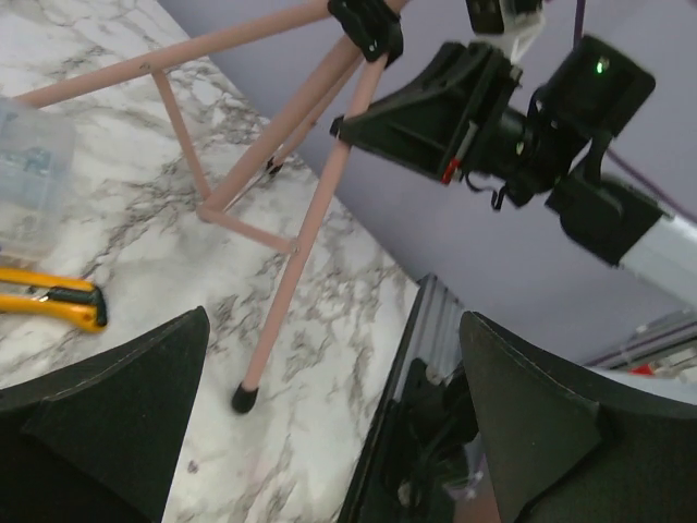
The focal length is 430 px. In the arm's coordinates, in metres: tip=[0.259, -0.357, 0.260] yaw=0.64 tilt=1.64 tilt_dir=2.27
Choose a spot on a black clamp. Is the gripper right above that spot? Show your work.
Black clamp: at (368, 22)
Spot straight below the gripper: (102, 492)
Gap right in the image ≈ -0.011 m (as if seen from straight overhead; perspective puts the point's pixel right of the landing spot)
Gap up in the image ≈ 0.215 m
Image right, in the arm's axes = (cos(yaw), sin(yaw)) = (cos(0.64), sin(0.64)) = (0.802, 0.597)
Image up, in the arm's axes = (-sin(yaw), cos(yaw)) = (-0.597, 0.802)
Move = gap right × image right + gap up × image up = -0.011 × (0.802, 0.597) + 0.215 × (-0.597, 0.802) = (-0.137, 0.166) m
Goal = tip + move = (0.259, -0.357) + (-0.137, 0.166) = (0.122, -0.191) m
Length of the move = √((-0.137)² + 0.166²) = 0.215 m
Lined up (within 0.02 m)? 0.215 ≥ 0.02, so no
